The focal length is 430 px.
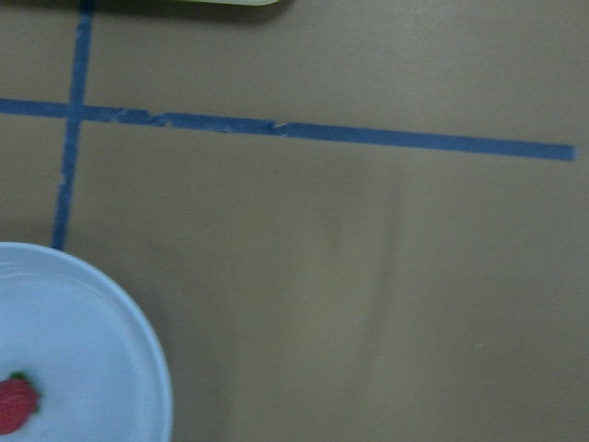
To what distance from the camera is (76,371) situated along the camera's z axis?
279 mm

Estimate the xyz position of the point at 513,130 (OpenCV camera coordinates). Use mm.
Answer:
(145, -59, 283)

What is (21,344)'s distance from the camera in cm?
27.5

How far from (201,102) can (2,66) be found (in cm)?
13.5

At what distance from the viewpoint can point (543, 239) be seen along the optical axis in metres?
0.280

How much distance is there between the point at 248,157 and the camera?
28.2 centimetres

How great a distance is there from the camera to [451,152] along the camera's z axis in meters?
0.284

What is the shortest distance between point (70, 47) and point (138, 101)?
58 millimetres

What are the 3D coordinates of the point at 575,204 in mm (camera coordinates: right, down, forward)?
(186, -10, 282)

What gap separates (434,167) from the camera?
284mm

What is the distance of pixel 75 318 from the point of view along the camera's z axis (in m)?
0.280

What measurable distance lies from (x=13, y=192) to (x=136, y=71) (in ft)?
0.374

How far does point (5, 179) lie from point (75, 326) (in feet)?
0.353

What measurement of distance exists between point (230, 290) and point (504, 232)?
0.610 ft

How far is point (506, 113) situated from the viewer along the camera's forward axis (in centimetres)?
28.3

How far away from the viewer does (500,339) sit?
0.924 ft

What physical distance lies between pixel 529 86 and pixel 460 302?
15.1cm

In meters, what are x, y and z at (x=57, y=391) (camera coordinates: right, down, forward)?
(-0.156, 0.113, 0.278)
